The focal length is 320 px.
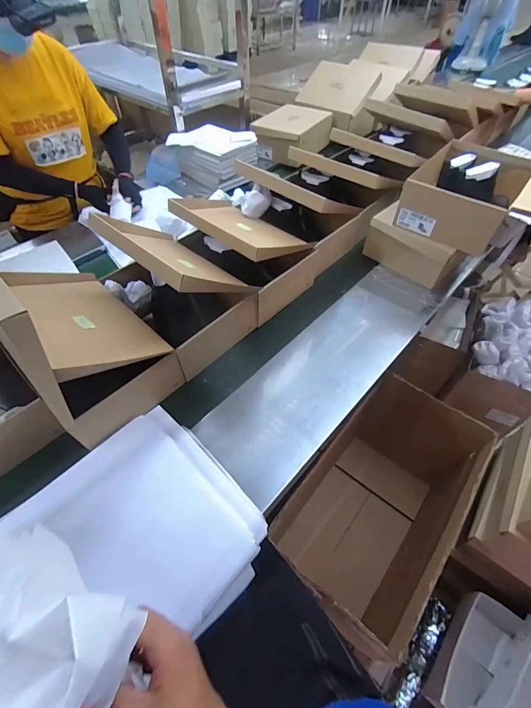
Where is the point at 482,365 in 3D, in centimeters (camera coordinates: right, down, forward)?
(85.4, 4.6, 127.6)

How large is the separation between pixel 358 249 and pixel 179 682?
3.717ft

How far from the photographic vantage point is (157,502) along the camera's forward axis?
59.7cm

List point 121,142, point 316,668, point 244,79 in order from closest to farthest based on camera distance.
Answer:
point 316,668 → point 121,142 → point 244,79

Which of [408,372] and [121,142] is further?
[408,372]

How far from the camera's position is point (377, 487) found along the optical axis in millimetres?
1336

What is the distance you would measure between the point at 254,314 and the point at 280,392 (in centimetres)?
23.0

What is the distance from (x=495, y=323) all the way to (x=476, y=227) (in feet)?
1.99

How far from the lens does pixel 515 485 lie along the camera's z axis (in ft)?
2.50

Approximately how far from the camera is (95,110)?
3.877ft

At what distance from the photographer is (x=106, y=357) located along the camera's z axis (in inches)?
24.59

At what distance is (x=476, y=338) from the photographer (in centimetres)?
138.3

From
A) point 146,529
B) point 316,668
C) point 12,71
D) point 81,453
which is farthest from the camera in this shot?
point 12,71

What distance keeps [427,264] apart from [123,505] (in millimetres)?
967

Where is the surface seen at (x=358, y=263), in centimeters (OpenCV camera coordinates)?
(31.7, -30.8, 111.2)

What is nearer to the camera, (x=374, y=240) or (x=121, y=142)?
(x=374, y=240)

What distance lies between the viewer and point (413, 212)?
902mm

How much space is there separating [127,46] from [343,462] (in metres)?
2.60

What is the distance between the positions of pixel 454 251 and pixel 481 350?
1.865 ft

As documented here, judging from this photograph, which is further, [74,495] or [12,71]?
[12,71]

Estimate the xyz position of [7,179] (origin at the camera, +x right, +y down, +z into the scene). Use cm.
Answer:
(-91.2, -61.6, 114.6)

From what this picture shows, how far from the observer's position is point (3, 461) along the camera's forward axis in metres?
0.65

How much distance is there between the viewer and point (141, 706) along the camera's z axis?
294 mm
